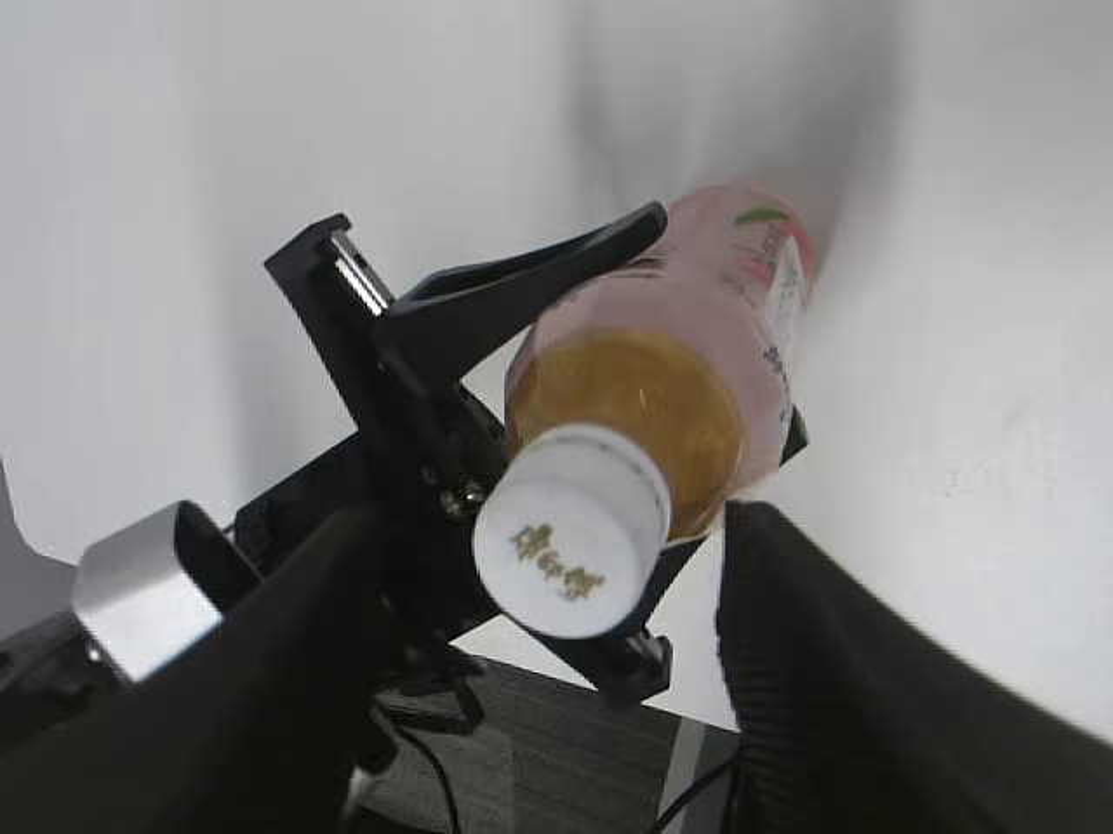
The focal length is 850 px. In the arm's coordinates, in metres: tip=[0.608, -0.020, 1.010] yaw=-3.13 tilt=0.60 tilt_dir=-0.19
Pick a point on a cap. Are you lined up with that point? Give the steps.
Cap: pixel (574, 529)
Where the gripper would land if lowered straight down: (552, 564)
Gap right in the image ≈ 0.008 m
Gap up in the image ≈ 0.011 m
Image right, in the arm's axes = (cos(yaw), sin(yaw)) = (cos(-3.13), sin(-3.13)) = (-1.000, -0.012)
Image up, in the arm's axes = (-sin(yaw), cos(yaw)) = (0.012, -1.000)
Move = gap right × image right + gap up × image up = 0.008 × (-1.000, -0.012) + 0.011 × (0.012, -1.000) = (-0.008, -0.011) m
Target = tip + move = (0.608, -0.020) + (-0.008, -0.011) = (0.600, -0.031) m
Length of the move = √((-0.008)² + (-0.011)²) = 0.014 m
Lined up (within 0.02 m)? 0.014 < 0.02, so yes
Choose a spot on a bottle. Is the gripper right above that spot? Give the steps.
Bottle: pixel (694, 372)
Where the gripper would land if lowered straight down: (552, 564)
Gap right in the image ≈ 0.006 m
Gap up in the image ≈ 0.021 m
Image right, in the arm's axes = (cos(yaw), sin(yaw)) = (cos(-3.13), sin(-3.13)) = (-1.000, -0.012)
Image up, in the arm's axes = (-sin(yaw), cos(yaw)) = (0.012, -1.000)
Move = gap right × image right + gap up × image up = 0.006 × (-1.000, -0.012) + 0.021 × (0.012, -1.000) = (-0.006, -0.021) m
Target = tip + move = (0.608, -0.020) + (-0.006, -0.021) = (0.602, -0.041) m
Length of the move = √((-0.006)² + (-0.021)²) = 0.022 m
Lined up (within 0.02 m)? 0.022 ≥ 0.02, so no
